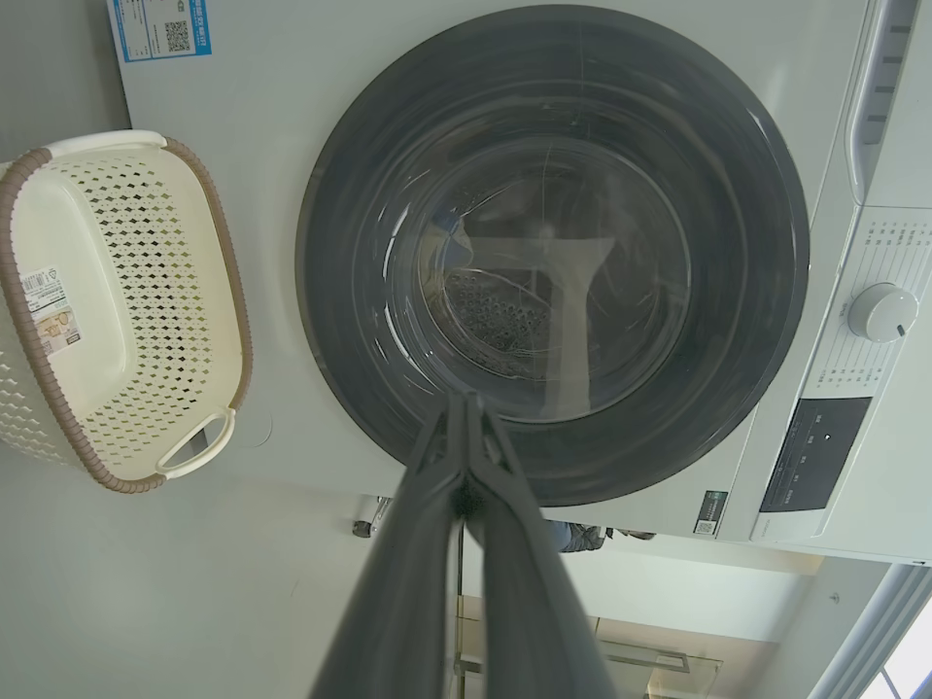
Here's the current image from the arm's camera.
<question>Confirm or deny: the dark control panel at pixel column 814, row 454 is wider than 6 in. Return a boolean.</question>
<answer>False</answer>
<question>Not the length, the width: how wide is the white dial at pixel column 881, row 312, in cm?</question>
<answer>About 5.2 cm.</answer>
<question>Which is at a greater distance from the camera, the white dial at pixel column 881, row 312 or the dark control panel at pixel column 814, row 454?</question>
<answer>The dark control panel.</answer>
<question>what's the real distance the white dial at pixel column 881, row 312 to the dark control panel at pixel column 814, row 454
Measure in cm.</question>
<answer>About 15.6 cm.</answer>
